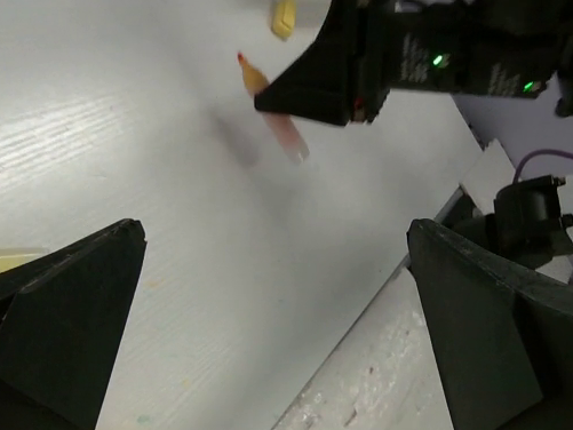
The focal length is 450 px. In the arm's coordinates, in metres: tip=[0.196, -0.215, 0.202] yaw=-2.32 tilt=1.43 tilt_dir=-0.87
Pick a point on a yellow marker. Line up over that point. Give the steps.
Yellow marker: pixel (285, 12)
Where the gripper would land: (101, 318)
Error right in the picture ≈ 0.128 m
Error up in the picture ≈ 0.341 m
Picture right, in the arm's axes = (cos(yaw), sin(yaw)) = (cos(-2.32), sin(-2.32)) = (-0.681, -0.732)
Picture up, in the arm's axes = (-sin(yaw), cos(yaw)) = (0.732, -0.681)
Move = error right × picture right + error up × picture up = 0.128 × (-0.681, -0.732) + 0.341 × (0.732, -0.681) = (0.162, -0.326) m
Target = tip + move = (0.196, -0.215) + (0.162, -0.326) = (0.358, -0.541) m
Length of the move = √(0.162² + (-0.326)²) = 0.364 m
Lined up before the move (within 0.02 m)? 0.364 ≥ 0.02, so no
